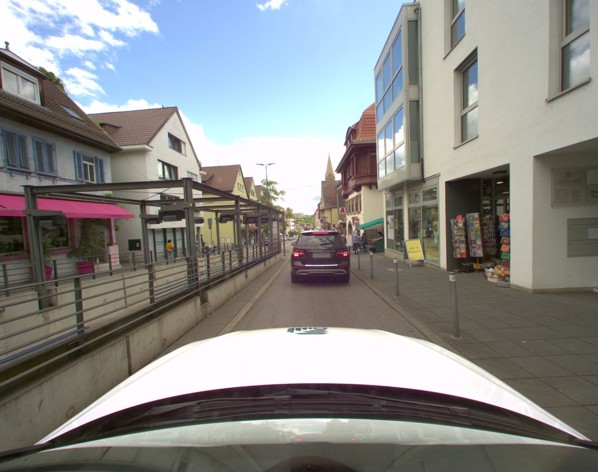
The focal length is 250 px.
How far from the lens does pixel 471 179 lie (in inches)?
328

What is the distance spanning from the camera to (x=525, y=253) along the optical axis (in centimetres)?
539

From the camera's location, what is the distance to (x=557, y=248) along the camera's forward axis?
520cm

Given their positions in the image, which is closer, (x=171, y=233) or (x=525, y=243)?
(x=525, y=243)

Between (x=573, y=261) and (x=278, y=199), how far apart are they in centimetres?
2232

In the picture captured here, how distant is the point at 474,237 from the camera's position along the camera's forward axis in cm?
801

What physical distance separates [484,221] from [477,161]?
2.40m

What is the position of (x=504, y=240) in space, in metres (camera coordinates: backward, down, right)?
(-6.10, 0.12, 5.18)

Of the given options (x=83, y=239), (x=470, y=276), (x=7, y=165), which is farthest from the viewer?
(x=83, y=239)

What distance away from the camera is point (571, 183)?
5139mm

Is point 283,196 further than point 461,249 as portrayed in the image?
Yes

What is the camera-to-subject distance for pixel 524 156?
527 cm

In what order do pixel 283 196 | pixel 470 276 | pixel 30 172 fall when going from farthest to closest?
pixel 283 196 → pixel 30 172 → pixel 470 276

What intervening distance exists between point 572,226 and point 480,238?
108 inches

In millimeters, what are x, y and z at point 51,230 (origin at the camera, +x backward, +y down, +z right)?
(-15246, -305, -14975)

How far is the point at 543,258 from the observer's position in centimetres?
525

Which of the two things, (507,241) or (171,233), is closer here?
(507,241)

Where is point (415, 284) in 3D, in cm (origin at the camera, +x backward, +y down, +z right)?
(-696, 136, 332)

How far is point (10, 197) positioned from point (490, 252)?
59.1 feet

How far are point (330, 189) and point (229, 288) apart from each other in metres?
55.7

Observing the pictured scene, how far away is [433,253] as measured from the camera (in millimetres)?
10177

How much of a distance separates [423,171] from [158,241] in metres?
19.3

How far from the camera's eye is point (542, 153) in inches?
197
